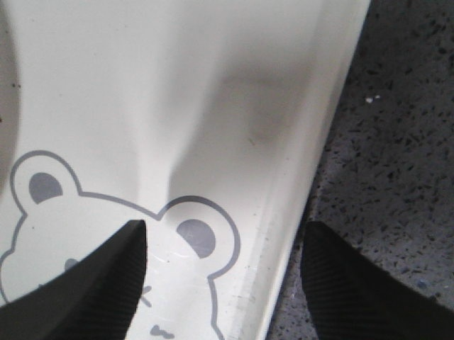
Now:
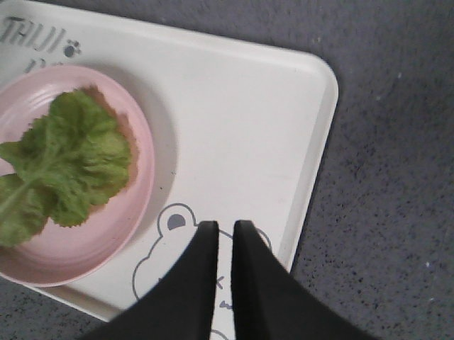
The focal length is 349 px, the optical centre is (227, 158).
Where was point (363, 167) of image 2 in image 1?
out of view
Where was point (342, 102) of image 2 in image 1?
out of view
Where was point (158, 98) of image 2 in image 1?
out of view
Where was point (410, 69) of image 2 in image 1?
out of view
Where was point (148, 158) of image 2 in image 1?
out of view
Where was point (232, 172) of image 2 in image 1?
[138, 76]
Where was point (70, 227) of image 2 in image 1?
out of view
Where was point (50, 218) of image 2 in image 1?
out of view
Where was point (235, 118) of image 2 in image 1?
out of view
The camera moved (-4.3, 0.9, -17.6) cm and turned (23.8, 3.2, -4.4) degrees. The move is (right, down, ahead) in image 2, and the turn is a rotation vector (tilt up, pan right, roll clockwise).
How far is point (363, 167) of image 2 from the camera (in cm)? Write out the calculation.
Match in image 1: out of view, so can't triangulate
Depth by eye ≈ 28.4 cm
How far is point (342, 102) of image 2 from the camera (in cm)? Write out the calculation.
Match in image 1: out of view, so can't triangulate
Depth by eye ≈ 29.8 cm
